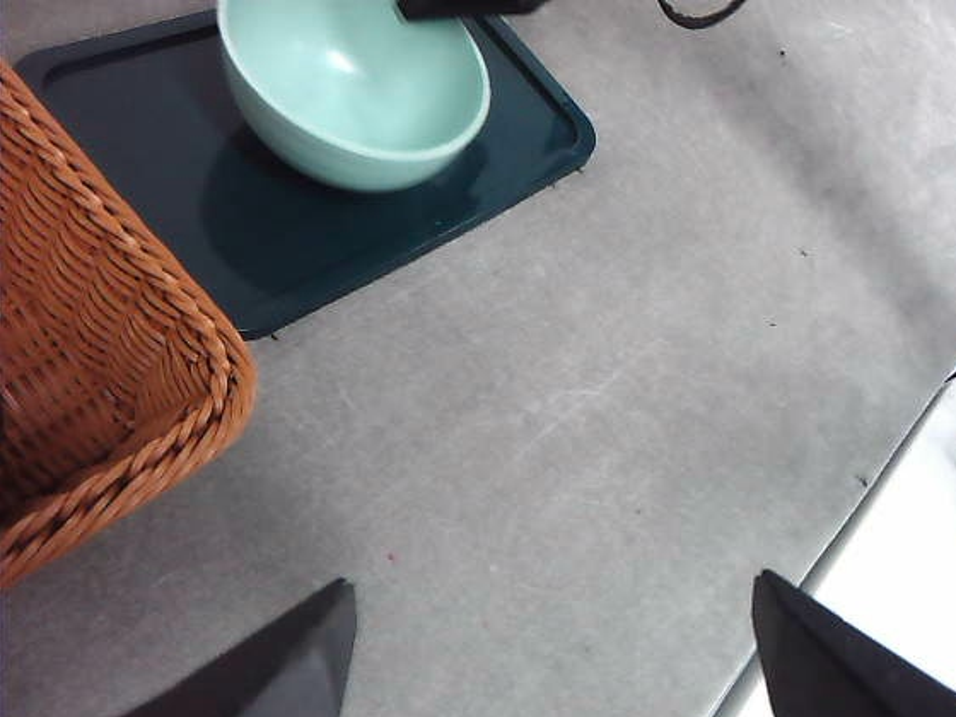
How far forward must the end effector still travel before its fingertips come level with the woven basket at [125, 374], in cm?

It's 17.1 centimeters.

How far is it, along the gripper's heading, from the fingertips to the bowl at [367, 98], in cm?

33.0 centimeters from the fingertips.

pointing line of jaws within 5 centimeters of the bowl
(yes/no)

no

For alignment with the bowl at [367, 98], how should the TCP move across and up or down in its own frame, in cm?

Move 9.9 centimeters left and 8.2 centimeters up.

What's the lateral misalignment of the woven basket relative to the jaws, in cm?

I'd say 16.1 centimeters left.

